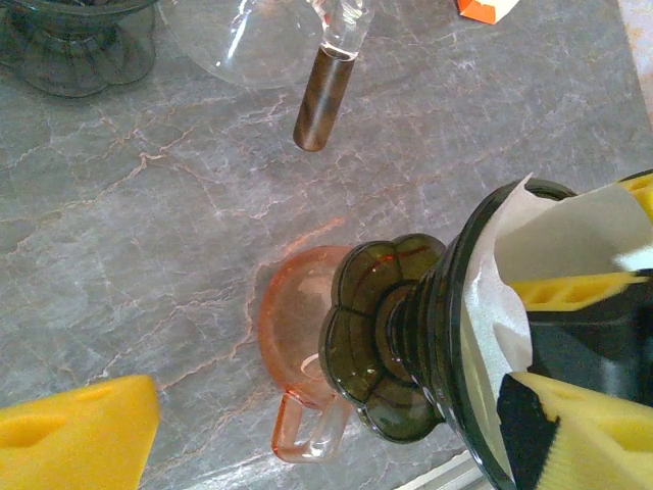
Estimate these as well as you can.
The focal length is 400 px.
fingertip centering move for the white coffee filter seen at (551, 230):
Right: 6.8 cm, up: 2.4 cm
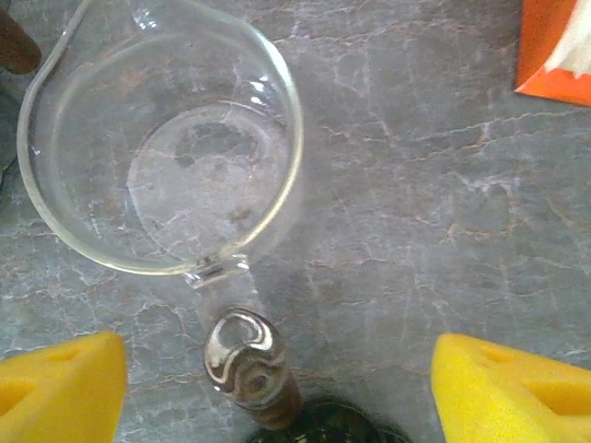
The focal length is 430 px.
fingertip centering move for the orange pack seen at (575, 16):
Right: 12.4 cm, up: 6.1 cm
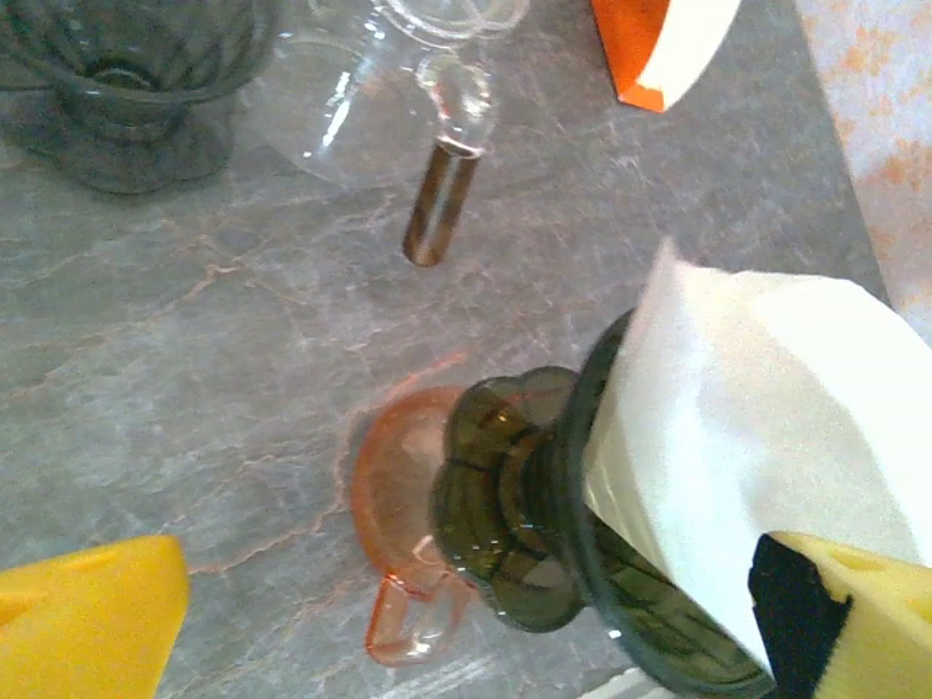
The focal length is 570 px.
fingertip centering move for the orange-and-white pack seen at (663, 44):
Right: 13.9 cm, up: 9.2 cm
